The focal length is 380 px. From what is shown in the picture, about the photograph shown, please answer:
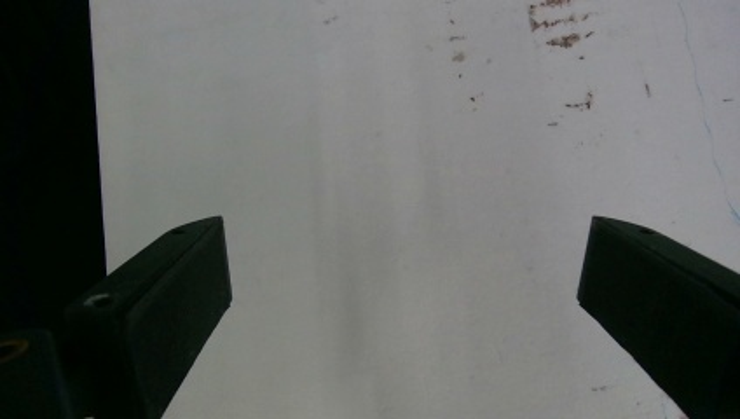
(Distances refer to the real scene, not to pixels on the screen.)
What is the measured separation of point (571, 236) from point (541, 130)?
0.054 metres

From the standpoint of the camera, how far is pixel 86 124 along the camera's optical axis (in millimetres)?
191

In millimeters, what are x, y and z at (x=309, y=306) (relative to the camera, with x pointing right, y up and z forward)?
(-28, -46, 180)

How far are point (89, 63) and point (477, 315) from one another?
0.232 m

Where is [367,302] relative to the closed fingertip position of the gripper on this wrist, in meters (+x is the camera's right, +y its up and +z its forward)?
(-0.010, -0.038, 0.067)

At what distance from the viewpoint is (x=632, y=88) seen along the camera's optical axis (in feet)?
0.617

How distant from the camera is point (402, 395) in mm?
174

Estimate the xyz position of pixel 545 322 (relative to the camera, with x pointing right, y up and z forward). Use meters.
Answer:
(0.082, -0.053, 0.177)

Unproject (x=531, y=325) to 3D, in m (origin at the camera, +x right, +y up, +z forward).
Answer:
(0.076, -0.055, 0.177)

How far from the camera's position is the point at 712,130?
0.186m

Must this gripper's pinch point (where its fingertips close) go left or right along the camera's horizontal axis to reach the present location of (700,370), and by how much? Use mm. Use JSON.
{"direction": "right", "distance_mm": 49}

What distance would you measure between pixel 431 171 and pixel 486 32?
0.078 meters

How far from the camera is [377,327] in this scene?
0.178 metres

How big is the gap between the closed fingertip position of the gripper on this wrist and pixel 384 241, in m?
0.070

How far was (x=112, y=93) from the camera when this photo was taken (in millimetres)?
192

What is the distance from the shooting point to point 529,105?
0.617 feet

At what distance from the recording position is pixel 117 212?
0.186m

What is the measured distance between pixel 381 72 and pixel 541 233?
0.111 meters

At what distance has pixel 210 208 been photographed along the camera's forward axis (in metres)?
0.185

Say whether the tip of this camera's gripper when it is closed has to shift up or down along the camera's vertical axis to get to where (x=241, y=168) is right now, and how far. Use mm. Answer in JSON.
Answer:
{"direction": "up", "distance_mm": 27}

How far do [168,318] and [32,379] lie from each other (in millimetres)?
20

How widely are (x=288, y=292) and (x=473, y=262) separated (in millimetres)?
89
